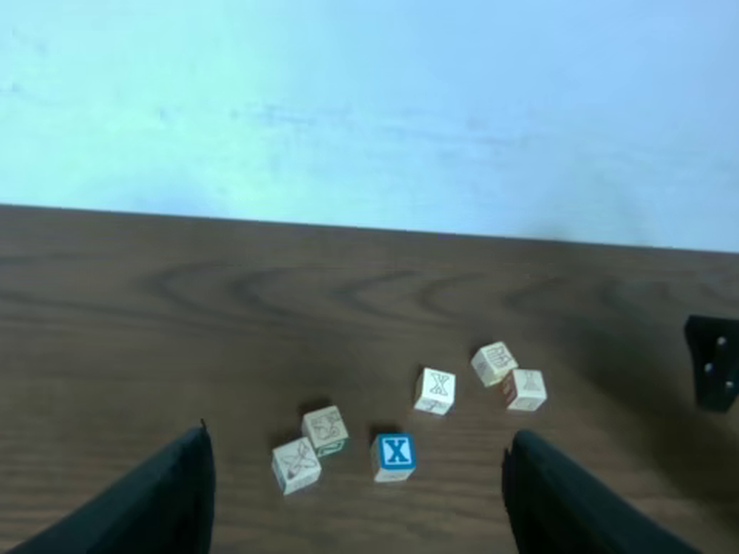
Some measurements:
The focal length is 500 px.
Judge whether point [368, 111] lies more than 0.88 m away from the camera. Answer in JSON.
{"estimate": false}
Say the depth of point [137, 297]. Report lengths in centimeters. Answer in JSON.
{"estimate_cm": 49.2}
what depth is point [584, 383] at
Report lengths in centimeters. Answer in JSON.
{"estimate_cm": 54.1}
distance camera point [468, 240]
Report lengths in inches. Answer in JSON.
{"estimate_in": 25.4}
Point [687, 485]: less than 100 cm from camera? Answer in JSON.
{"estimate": true}
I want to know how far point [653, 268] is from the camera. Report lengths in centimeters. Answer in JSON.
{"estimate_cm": 69.0}
